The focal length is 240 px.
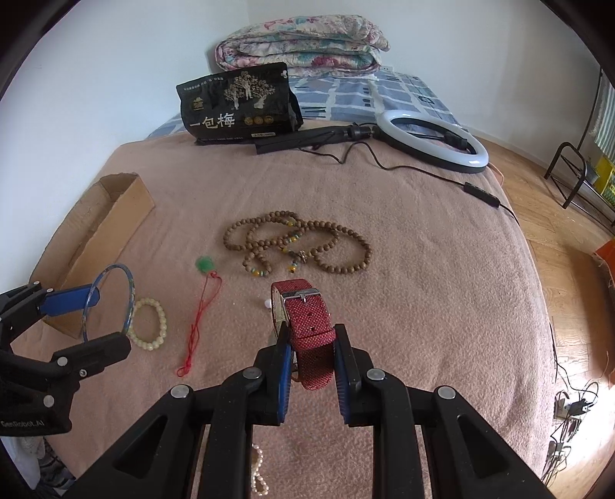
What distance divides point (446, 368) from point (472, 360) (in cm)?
3.2

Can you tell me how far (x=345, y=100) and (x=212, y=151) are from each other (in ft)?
1.436

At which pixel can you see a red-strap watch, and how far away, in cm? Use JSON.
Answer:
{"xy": [311, 326], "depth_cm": 10.3}

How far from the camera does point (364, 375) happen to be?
0.259ft

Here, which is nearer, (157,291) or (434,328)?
(434,328)

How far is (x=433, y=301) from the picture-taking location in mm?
208

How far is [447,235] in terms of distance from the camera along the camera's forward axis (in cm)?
25.3

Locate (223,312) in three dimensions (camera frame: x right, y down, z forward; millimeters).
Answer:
(-82, 44, 213)

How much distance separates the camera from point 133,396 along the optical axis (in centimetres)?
16.3

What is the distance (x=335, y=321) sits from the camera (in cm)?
20.3

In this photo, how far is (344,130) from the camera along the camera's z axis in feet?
1.200

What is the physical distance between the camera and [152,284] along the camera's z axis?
0.234 meters

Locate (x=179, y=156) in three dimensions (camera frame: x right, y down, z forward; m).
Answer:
(-0.272, -0.231, 0.401)

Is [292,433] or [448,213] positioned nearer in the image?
[292,433]

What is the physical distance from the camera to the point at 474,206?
28.3cm

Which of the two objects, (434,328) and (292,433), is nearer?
(292,433)

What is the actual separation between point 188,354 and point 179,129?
0.646m

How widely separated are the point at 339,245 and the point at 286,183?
13.3 cm

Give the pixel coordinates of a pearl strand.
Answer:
(256, 478)
